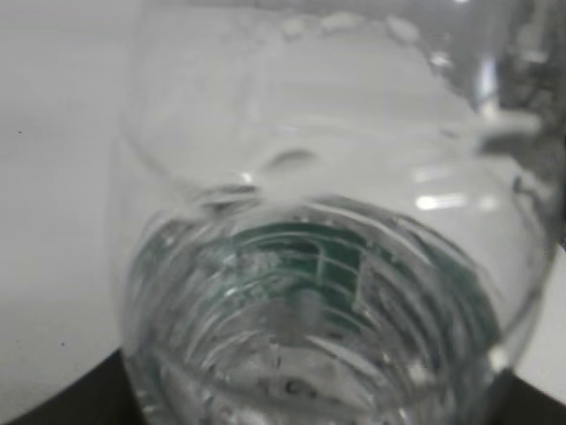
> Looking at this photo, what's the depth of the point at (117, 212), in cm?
Around 23.2 cm
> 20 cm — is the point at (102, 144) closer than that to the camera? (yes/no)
No
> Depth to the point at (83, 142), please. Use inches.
Around 11.0 in
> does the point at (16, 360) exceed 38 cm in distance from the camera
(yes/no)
No
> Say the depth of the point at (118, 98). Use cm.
Around 32.7 cm
